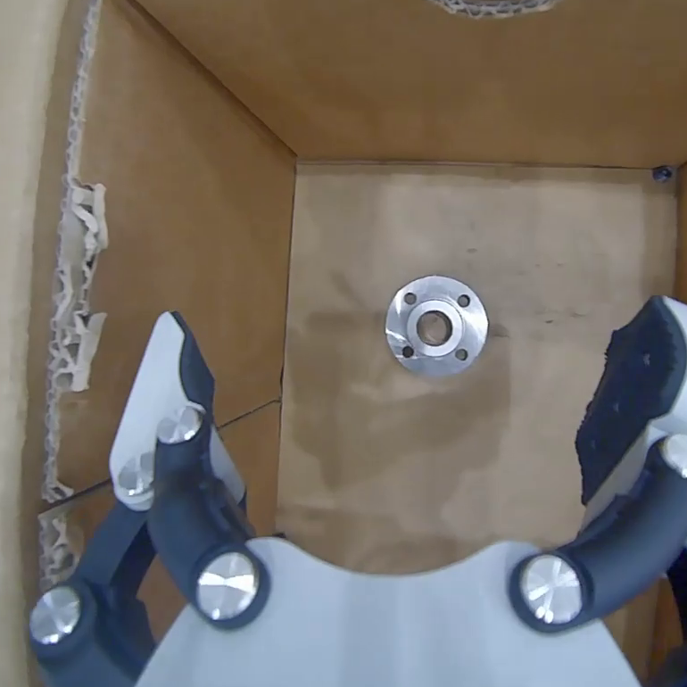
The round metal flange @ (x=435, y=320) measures 5.7 centimeters across.
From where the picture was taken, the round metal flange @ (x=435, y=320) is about 24.4 centimeters away.
